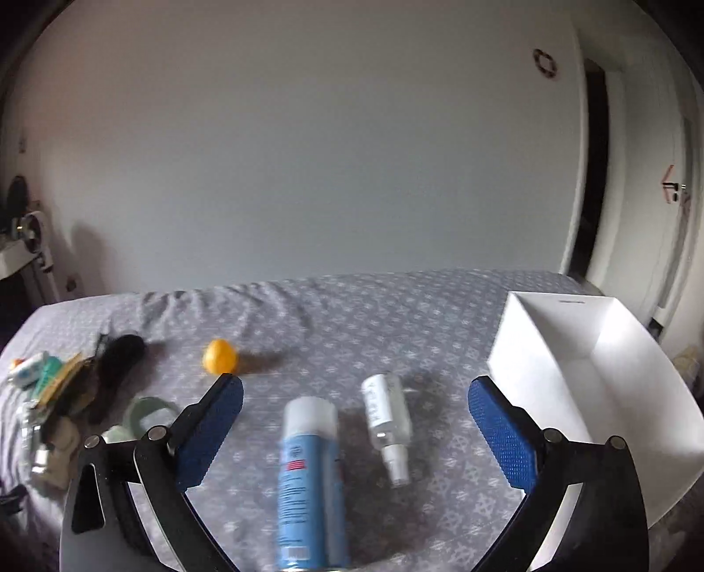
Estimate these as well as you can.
camera depth of the point at (360, 493): 18 cm
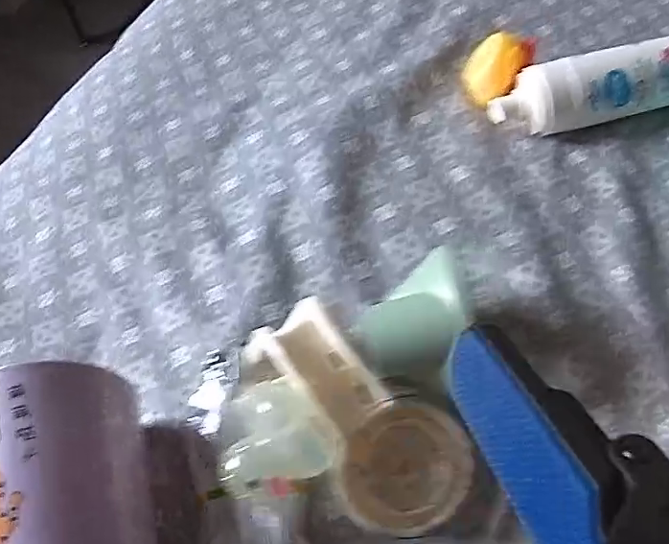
camera depth of the point at (68, 151): 35 cm
